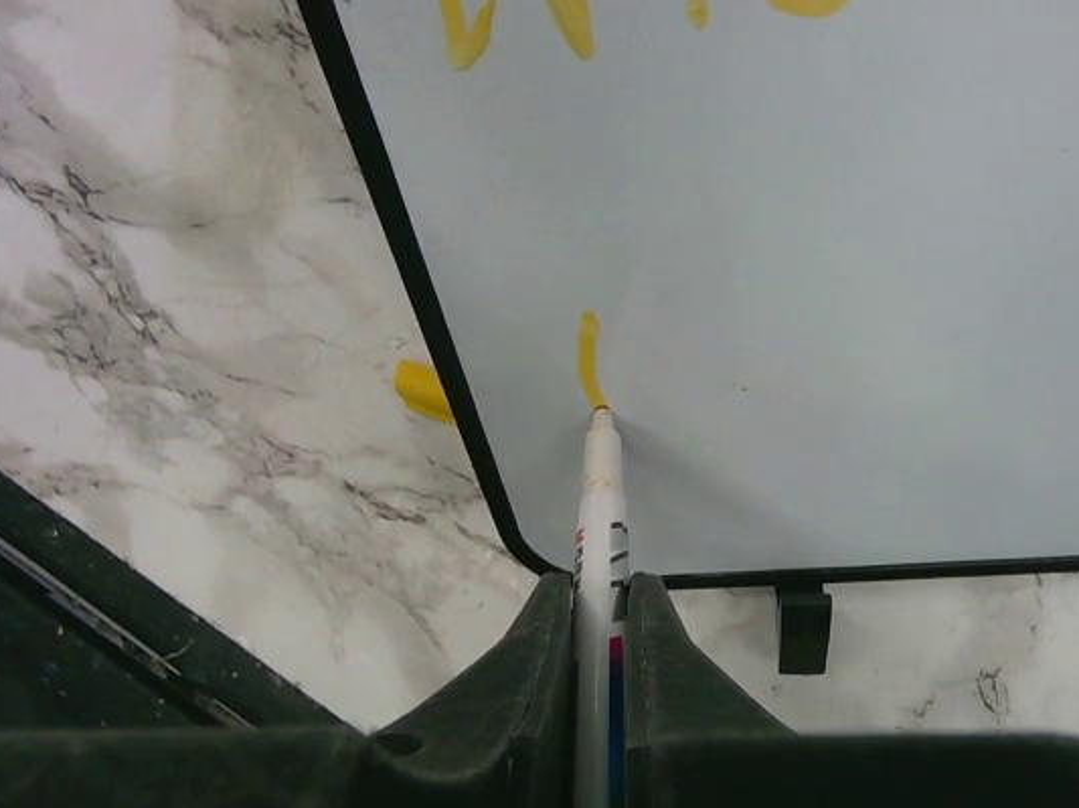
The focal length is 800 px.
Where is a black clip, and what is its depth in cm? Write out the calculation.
Pixel: (804, 608)
Endpoints: (778, 629), (828, 629)
Apparent size = 828 - 778 = 50 px
Physical size: about 1.3 cm
Depth = focal length * physical size / apparent size = 800 * 1.3 / 50 = 20.8 cm
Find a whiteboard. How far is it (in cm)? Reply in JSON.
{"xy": [926, 264], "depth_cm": 15.3}
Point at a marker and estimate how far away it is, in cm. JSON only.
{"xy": [602, 572], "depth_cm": 13.9}
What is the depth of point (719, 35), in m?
0.129
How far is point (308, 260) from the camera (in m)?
0.259
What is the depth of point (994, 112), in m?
0.134
